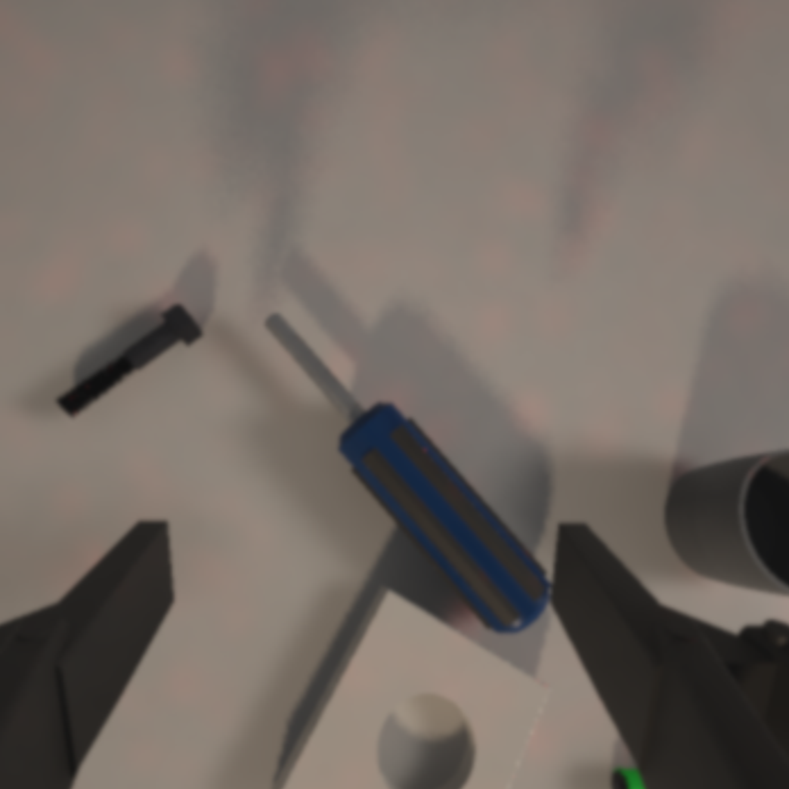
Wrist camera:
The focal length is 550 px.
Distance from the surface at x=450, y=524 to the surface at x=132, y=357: 10.8 cm
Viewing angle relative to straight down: 17 degrees
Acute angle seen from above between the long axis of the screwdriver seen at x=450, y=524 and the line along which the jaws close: 48 degrees
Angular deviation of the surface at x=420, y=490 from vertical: 83 degrees
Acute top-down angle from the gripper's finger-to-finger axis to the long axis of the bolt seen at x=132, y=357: 43 degrees
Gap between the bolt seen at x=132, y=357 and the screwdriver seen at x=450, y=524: 2.0 cm
